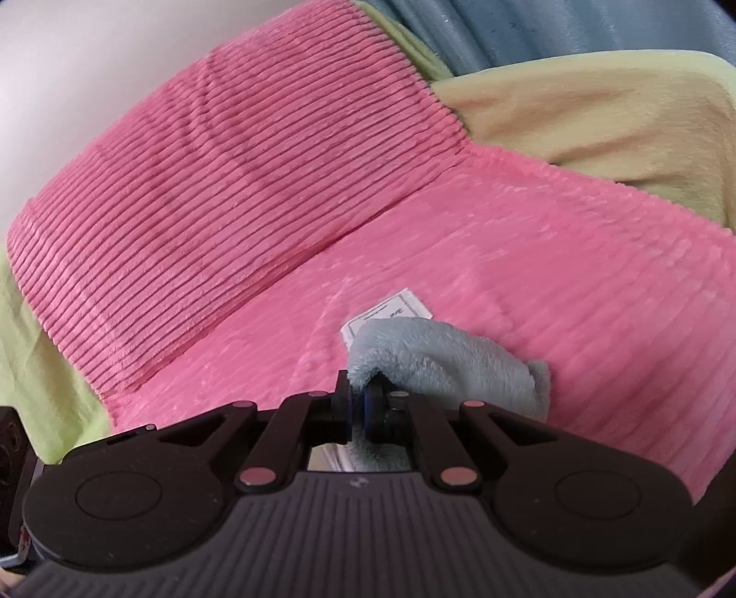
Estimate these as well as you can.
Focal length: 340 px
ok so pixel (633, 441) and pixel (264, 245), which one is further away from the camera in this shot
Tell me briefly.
Pixel (264, 245) is further.
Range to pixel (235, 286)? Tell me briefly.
Depth: 54.1 cm.
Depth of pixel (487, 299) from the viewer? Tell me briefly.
28.8 cm or so.
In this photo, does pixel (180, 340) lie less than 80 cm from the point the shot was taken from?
Yes.
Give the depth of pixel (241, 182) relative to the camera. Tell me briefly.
Roughly 50.9 cm.
